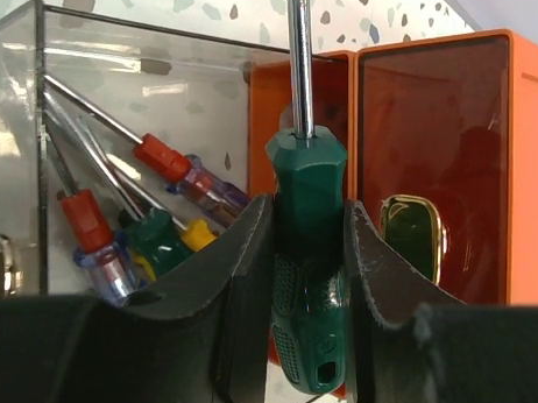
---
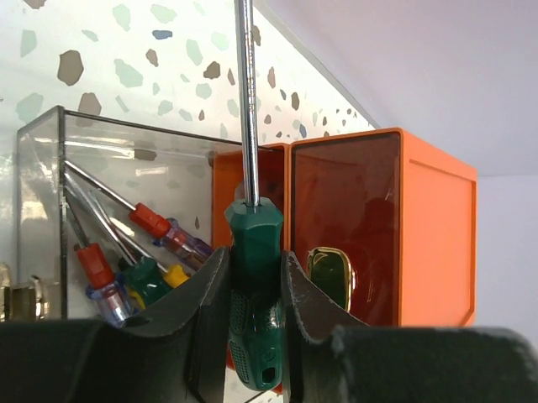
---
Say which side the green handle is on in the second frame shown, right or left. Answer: left
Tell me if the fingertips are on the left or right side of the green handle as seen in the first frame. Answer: right
